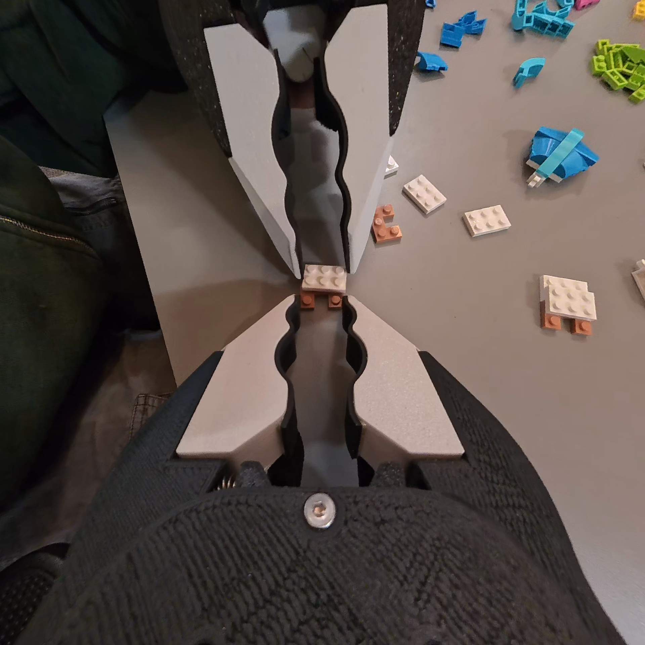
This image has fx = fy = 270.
The estimated distance from the brown notched plate at (308, 301) to the spot at pixel (35, 360) is 18.7cm.
In this image, the depth of the spot at pixel (269, 314) is roughly 11.6cm.
From the viewpoint of this photo, the spot at pixel (242, 341) is 10.0cm away.
Of the brown notched plate at (308, 301) and the spot at pixel (492, 26), the one nearer the lens is the brown notched plate at (308, 301).
Checking the spot at pixel (344, 405) against the spot at pixel (28, 326), the farther from the camera turns out to be the spot at pixel (28, 326).
As the crow flies, the spot at pixel (492, 26) to the spot at pixel (370, 580) is 36.6cm.
The camera is separated from the spot at pixel (35, 360) by 17.8cm.
